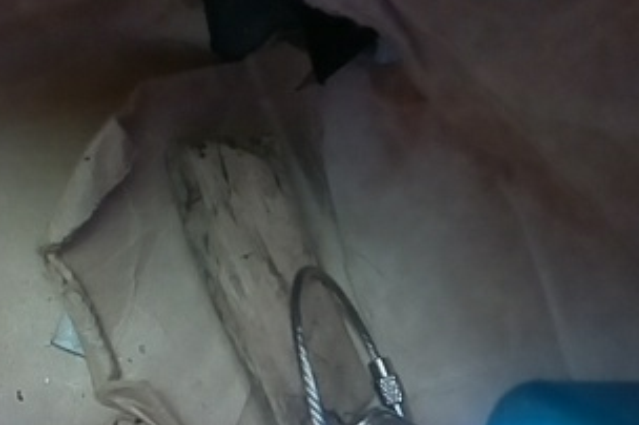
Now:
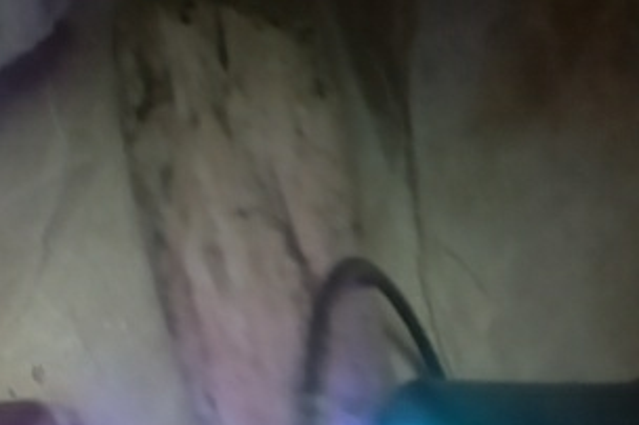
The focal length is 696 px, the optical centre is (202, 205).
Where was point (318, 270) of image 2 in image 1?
[288, 279]
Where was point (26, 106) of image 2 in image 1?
[116, 205]
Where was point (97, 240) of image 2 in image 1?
[163, 273]
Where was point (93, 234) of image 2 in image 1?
[160, 270]
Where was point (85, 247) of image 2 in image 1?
[157, 278]
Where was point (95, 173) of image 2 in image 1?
[157, 236]
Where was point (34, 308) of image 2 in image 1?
[135, 314]
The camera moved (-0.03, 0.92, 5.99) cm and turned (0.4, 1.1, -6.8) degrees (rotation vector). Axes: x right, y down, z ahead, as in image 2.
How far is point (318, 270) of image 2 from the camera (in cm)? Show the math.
In image 1: (288, 279)
Lens distortion: small
With the camera's turn undone = (288, 279) rotated by (-0.4, -1.1, 6.8) degrees = (265, 293)
Parallax in x = 265 − 318 = -53 px
Pixels from centre = 265 − 202 = 63 px
Depth = (focal length × move right − pixels from centre × move ahead) / parallax = (696 × (-0.03) − 63 × 5.99) / (-53) = (-20.88 − 377.37) / (-53) = -398.25 / (-53) = 7.5 cm
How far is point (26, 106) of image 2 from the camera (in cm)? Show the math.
In image 1: (116, 205)
Lens distortion: small
With the camera's turn undone = (116, 205) rotated by (-0.4, -1.1, 6.8) degrees = (103, 199)
Parallax in y = 199 − 106 = 93 px
Pixels from centre = 199 − 205 = -6 px
Depth = (focal length × move down − pixels from centre × move ahead) / parallax = (696 × 0.92 − (-6) × 5.99) / 93 = (640.32 − (-35.94)) / 93 = 676.26 / 93 = 7.3 cm
